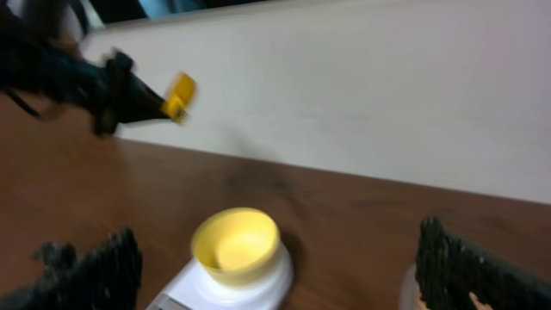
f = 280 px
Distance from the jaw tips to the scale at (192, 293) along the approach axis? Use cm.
20.7 centimeters.
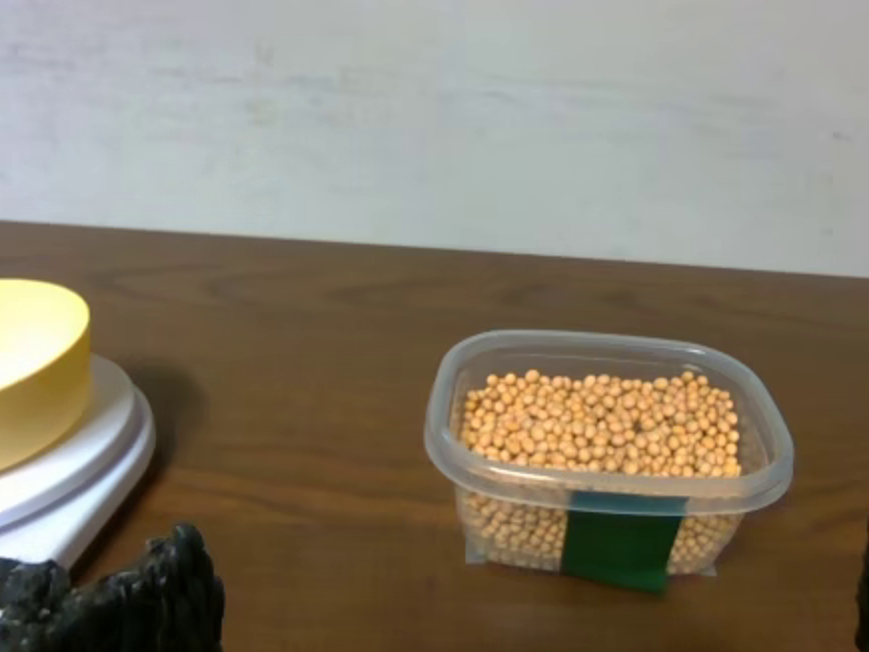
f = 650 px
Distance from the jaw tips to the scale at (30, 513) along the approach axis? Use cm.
14.8 centimeters.
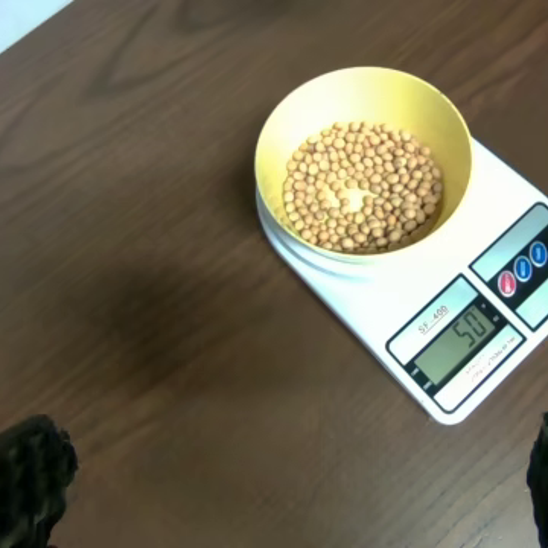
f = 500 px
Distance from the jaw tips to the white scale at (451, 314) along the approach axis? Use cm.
18.9 centimeters.
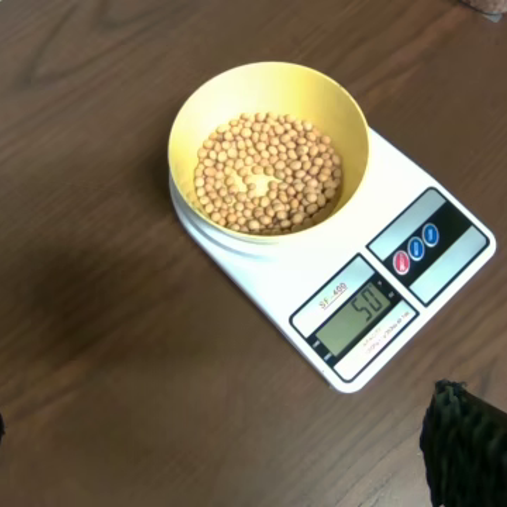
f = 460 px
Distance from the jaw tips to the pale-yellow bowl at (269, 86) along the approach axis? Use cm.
25.8 centimeters.
